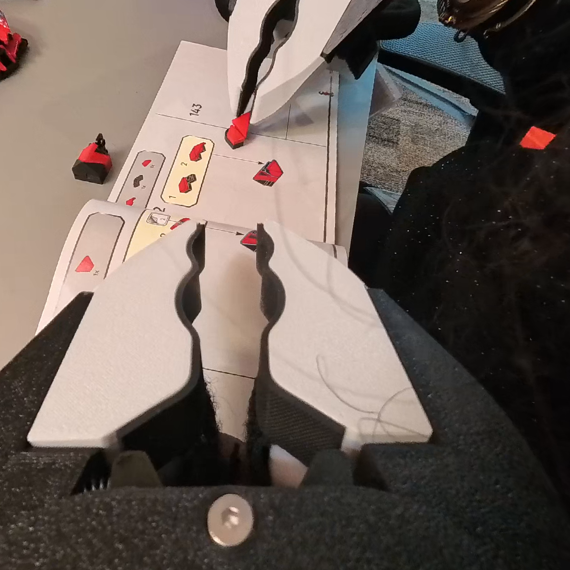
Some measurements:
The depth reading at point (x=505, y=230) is 23.4 cm.
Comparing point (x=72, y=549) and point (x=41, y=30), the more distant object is point (x=41, y=30).
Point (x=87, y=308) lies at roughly 8.5 cm from the camera.
